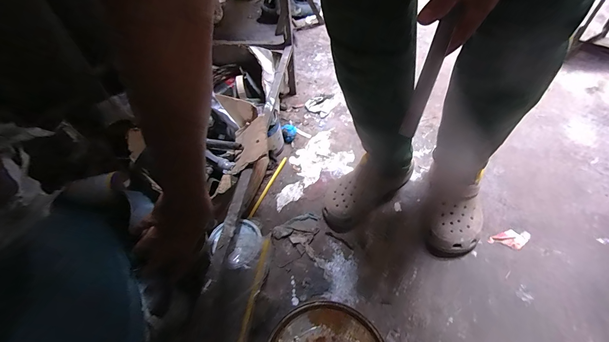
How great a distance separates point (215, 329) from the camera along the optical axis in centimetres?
53.0

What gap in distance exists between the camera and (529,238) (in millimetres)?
646

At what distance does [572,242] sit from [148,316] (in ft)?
2.842

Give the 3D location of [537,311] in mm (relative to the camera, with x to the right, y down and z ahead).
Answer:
(442, 268, 551)

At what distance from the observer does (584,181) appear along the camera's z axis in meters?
0.732

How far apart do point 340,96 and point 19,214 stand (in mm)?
900

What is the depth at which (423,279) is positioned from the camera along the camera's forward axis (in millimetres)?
608

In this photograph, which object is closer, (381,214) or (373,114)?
(373,114)

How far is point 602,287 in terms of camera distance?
22.79 inches

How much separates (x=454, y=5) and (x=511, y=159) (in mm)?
642

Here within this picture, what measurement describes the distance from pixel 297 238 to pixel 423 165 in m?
0.402

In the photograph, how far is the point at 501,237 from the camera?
65.6cm

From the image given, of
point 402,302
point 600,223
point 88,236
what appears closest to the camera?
point 88,236

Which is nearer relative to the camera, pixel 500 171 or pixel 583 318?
pixel 583 318

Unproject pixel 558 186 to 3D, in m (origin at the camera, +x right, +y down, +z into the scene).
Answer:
(0.641, 0.039, 0.731)

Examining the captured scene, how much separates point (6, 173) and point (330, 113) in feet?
2.663

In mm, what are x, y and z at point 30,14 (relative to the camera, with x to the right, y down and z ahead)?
(-921, -526, 973)

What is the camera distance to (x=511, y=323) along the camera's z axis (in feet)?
1.780

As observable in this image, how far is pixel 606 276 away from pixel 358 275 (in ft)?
1.643

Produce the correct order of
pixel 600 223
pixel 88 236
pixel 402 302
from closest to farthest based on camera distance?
pixel 88 236, pixel 402 302, pixel 600 223

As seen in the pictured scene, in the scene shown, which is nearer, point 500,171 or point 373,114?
point 373,114

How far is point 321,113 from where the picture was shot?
0.985 m

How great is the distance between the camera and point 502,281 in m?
0.597
